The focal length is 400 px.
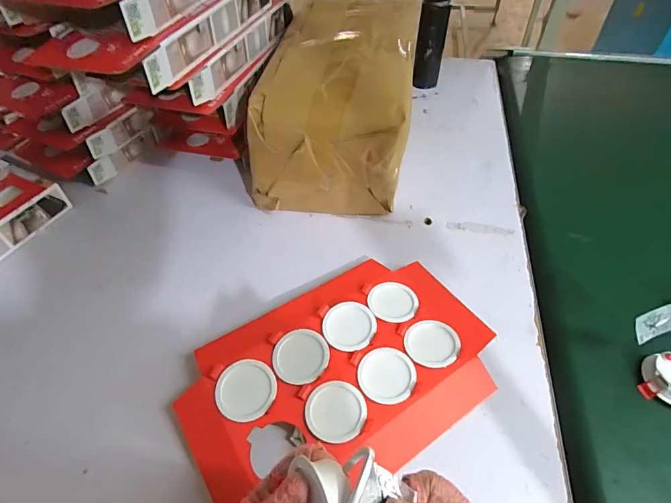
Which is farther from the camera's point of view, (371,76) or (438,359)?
(371,76)

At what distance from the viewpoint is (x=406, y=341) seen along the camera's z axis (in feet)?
1.75

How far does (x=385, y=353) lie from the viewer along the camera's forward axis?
1.710ft

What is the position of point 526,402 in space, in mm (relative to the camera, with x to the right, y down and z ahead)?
(247, 195, 512)

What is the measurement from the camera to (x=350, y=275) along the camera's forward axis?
617mm

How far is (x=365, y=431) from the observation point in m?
0.46

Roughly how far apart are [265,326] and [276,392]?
97mm

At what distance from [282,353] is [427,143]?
0.59 m

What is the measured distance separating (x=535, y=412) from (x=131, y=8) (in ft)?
2.37

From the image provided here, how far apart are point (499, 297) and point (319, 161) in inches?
13.96

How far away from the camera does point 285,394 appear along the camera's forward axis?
0.49 meters

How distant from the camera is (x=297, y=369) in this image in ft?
1.67

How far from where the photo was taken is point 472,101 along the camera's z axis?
995 mm

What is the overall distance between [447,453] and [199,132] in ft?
2.28

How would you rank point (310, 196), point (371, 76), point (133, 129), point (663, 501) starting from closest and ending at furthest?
1. point (663, 501)
2. point (371, 76)
3. point (310, 196)
4. point (133, 129)

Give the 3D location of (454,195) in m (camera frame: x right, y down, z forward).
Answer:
(0.234, -0.110, 0.777)

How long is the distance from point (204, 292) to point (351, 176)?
368mm

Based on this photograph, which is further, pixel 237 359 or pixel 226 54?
pixel 226 54

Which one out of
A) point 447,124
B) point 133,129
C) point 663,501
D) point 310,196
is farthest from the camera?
point 447,124

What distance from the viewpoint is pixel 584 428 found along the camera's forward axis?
1.635ft

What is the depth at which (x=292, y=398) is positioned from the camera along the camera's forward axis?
48.9 cm

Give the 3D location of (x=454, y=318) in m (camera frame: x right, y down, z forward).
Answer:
(0.168, 0.095, 0.558)
